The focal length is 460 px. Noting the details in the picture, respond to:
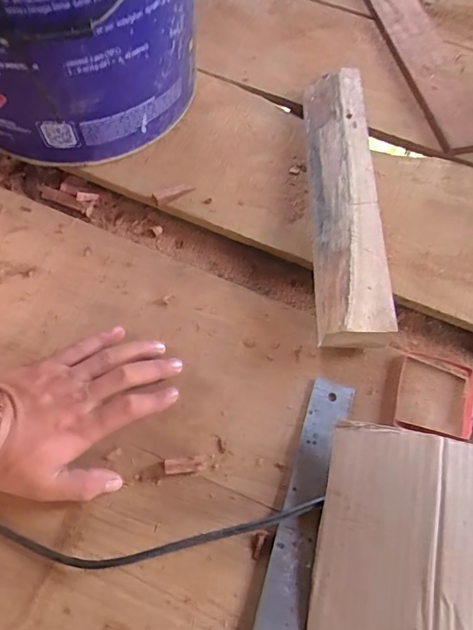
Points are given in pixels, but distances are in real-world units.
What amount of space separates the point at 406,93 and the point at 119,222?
371mm

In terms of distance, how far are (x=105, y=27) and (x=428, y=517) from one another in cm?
44.9

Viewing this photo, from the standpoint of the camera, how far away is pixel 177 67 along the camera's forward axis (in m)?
0.450

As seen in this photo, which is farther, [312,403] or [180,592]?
[312,403]

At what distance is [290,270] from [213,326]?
10.1 cm

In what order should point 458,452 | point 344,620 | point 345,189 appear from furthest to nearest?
point 345,189, point 458,452, point 344,620

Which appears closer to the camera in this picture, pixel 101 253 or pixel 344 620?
pixel 344 620

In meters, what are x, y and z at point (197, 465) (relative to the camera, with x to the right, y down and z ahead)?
(-0.032, 0.122, 0.371)

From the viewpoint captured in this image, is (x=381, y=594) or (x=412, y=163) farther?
(x=412, y=163)

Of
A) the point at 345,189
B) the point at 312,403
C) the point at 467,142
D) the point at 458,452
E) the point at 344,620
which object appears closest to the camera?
the point at 344,620

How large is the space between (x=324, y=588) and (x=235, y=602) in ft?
0.218

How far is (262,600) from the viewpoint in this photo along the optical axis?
338 mm

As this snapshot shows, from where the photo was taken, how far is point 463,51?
1.917 feet

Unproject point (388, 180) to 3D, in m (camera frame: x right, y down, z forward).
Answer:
(0.165, -0.147, 0.500)

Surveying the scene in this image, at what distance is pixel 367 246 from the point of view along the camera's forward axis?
416 millimetres

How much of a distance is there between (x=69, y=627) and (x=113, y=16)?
1.505 feet

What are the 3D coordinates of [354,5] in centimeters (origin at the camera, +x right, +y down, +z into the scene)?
(15.4, -40.5, 59.8)

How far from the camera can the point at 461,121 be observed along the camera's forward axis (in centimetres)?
51.9

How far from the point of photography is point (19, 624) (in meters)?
0.327

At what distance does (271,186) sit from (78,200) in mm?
203

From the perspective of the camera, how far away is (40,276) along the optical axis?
0.437 m

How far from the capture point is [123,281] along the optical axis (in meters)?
0.440

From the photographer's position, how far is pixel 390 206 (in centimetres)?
48.0
